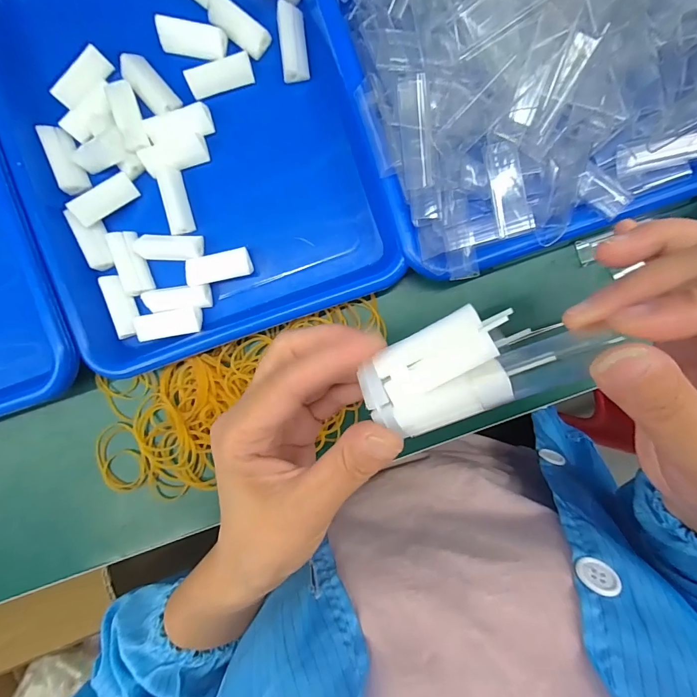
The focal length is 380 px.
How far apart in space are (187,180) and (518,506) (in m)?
0.330

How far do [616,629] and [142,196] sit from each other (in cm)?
38.5

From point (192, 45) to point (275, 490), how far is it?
0.305m

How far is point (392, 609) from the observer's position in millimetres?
198

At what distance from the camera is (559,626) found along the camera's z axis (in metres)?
0.181

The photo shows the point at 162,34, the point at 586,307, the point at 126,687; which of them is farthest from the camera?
the point at 162,34

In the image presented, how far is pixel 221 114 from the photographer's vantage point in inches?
10.98

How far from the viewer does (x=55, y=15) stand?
0.303 metres

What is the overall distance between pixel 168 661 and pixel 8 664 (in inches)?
14.67

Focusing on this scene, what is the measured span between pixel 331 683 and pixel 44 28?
478 millimetres

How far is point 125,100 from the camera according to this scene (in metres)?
0.269

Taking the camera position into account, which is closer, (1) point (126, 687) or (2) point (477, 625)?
(2) point (477, 625)

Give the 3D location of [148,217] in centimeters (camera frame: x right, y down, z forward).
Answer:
(-15.6, -10.2, 29.9)

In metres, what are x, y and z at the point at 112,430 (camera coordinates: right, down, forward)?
(-0.188, 0.065, 0.305)

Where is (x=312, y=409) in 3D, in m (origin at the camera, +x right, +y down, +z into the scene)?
(-0.020, 0.033, 0.209)

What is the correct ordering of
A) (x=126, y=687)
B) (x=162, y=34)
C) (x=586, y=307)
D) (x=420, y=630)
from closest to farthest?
1. (x=586, y=307)
2. (x=420, y=630)
3. (x=126, y=687)
4. (x=162, y=34)

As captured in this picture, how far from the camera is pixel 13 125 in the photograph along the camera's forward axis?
0.270 meters

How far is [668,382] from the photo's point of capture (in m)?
0.122

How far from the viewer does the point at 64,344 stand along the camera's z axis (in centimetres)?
26.7

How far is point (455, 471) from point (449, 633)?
130mm

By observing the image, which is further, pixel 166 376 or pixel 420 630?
pixel 166 376

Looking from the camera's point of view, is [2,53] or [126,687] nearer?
[126,687]

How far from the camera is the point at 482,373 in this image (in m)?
0.147
